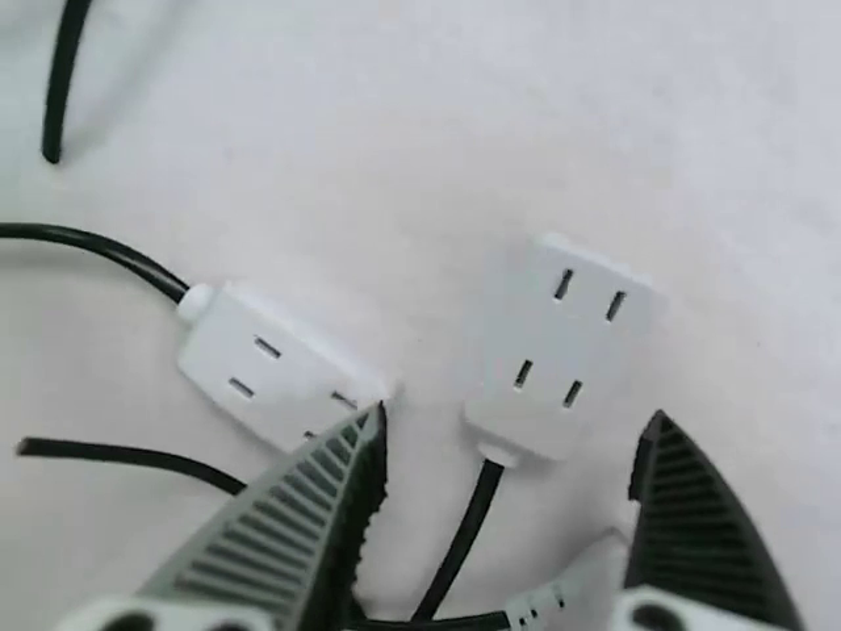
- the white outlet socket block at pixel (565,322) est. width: 3.7 cm
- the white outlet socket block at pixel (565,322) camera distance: 13.2 cm
